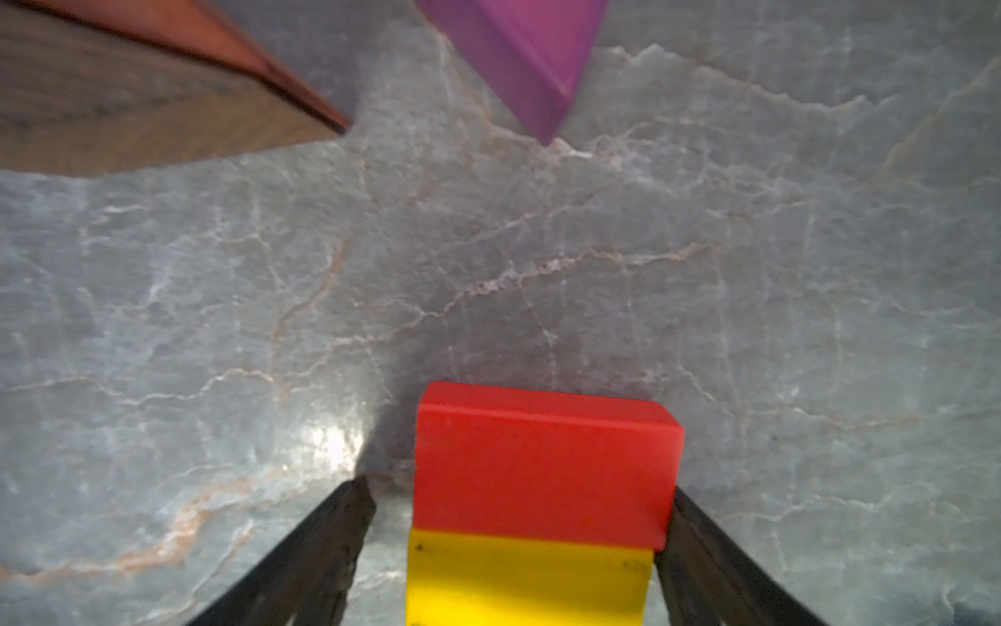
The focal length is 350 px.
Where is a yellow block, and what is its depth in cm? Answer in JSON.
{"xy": [477, 579], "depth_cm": 7.8}
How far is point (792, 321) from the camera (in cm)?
8.9
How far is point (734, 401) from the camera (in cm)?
9.2
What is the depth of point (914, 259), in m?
0.087
